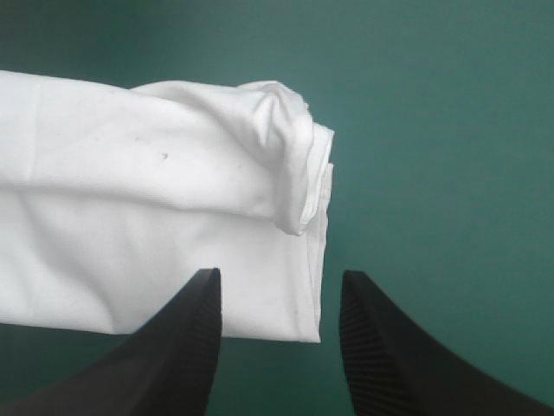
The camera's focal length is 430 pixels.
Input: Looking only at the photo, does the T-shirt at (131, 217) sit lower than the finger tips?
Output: No
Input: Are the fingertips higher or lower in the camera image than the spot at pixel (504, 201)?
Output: Lower
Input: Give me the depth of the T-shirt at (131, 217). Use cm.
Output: 22.7 centimeters
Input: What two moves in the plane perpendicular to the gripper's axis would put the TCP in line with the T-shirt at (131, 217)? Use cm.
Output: Left: 7.8 centimeters, down: 2.2 centimeters
